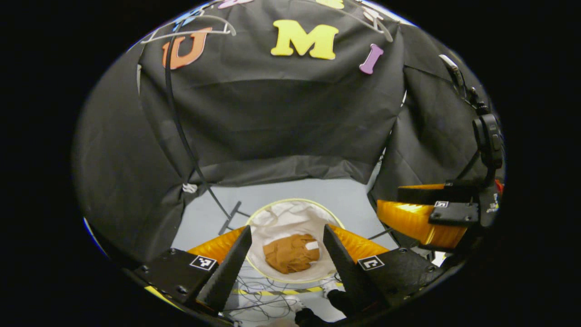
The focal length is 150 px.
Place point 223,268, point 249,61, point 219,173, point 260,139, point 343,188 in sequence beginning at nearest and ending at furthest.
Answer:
1. point 223,268
2. point 249,61
3. point 260,139
4. point 219,173
5. point 343,188

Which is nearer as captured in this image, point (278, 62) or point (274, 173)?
point (278, 62)

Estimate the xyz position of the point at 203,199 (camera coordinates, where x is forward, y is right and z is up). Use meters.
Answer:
(0.997, -0.710, -0.311)

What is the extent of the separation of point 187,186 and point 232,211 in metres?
0.44

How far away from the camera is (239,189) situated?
112.5 cm

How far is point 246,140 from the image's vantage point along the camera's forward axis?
78.8 centimetres

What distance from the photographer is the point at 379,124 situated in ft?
2.58

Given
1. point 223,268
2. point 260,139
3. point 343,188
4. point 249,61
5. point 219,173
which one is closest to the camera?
point 223,268

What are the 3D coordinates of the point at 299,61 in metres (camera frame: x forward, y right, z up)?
(0.511, 0.041, 0.553)

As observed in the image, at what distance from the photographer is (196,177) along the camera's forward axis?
0.96 m

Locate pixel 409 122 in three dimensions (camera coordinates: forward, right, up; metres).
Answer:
(0.624, 0.722, 0.297)

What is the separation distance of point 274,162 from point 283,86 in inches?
23.00

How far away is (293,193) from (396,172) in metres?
0.79

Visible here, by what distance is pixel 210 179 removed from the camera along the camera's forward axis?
1.01m

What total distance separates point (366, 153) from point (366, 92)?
20.01 inches

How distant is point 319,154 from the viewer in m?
1.00

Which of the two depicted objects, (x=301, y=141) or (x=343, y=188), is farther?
(x=343, y=188)

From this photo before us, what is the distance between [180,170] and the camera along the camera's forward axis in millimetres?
839

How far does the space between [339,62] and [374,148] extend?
27.52 inches

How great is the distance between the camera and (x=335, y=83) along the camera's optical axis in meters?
0.62

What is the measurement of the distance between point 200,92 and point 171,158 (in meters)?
0.55

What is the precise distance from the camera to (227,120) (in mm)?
667

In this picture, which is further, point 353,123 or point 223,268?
point 353,123
